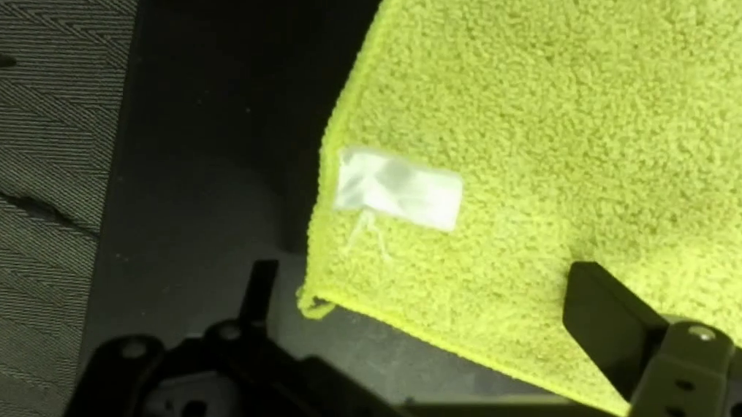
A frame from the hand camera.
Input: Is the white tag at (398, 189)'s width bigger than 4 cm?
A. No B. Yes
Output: A
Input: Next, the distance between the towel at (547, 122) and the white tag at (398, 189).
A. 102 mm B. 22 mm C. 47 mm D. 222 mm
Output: C
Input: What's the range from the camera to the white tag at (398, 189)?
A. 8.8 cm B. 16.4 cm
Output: B
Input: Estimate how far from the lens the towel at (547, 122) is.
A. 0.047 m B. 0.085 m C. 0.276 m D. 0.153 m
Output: D
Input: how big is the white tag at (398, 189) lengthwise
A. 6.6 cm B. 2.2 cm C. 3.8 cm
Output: C
